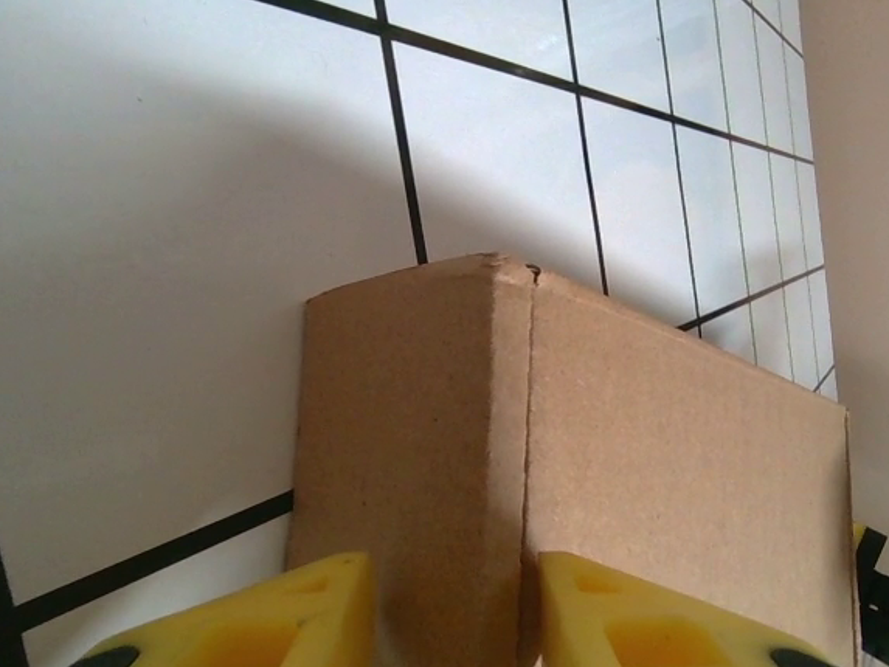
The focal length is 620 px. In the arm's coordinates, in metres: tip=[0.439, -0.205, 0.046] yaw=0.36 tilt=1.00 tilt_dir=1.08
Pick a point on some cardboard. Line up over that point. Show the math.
Cardboard: pixel (497, 414)
Where the gripper would land: (446, 583)
Gap right in the image ≈ -0.002 m
Gap up in the image ≈ 0.025 m
Image right, in the arm's axes = (cos(yaw), sin(yaw)) = (cos(0.36), sin(0.36)) = (0.936, 0.352)
Image up, in the arm's axes = (-sin(yaw), cos(yaw)) = (-0.352, 0.936)
Move = gap right × image right + gap up × image up = -0.002 × (0.936, 0.352) + 0.025 × (-0.352, 0.936) = (-0.011, 0.023) m
Goal = tip + move = (0.439, -0.205) + (-0.011, 0.023) = (0.428, -0.182) m
Distance to move = √((-0.011)² + 0.023²) = 0.025 m
Lined up before moving (within 0.02 m)? 0.025 ≥ 0.02, so no
